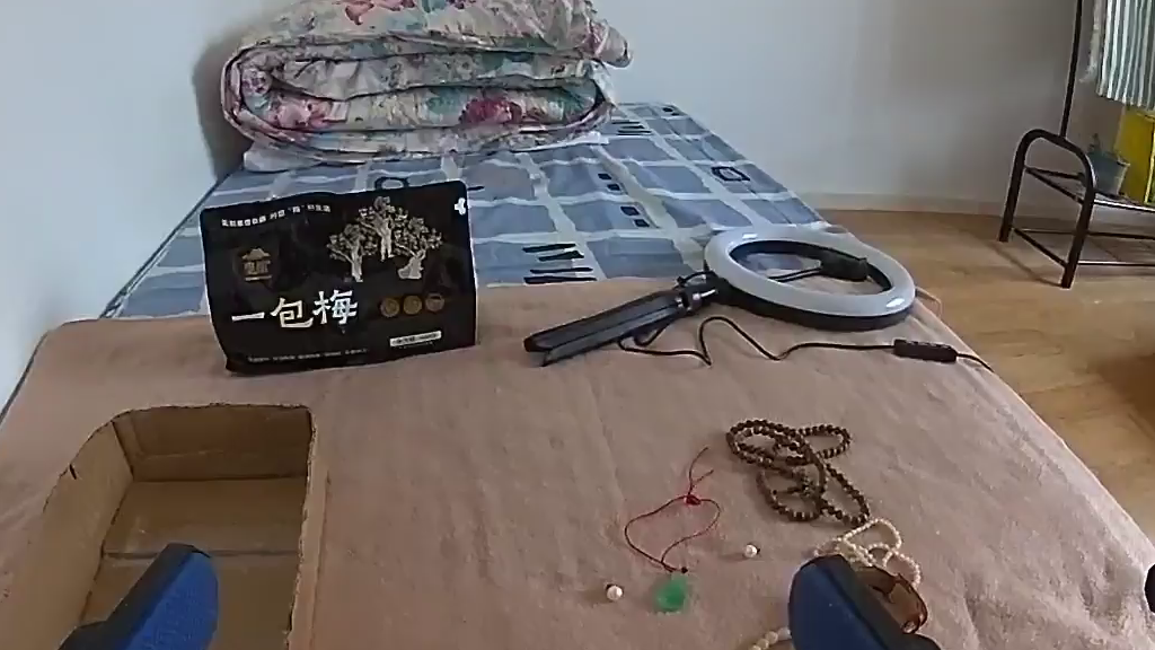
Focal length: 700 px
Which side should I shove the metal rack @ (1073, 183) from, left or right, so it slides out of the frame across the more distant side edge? right
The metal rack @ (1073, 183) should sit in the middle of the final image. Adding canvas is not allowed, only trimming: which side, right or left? left
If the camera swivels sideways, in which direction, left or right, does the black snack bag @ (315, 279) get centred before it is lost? left
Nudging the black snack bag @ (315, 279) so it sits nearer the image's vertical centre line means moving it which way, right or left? right
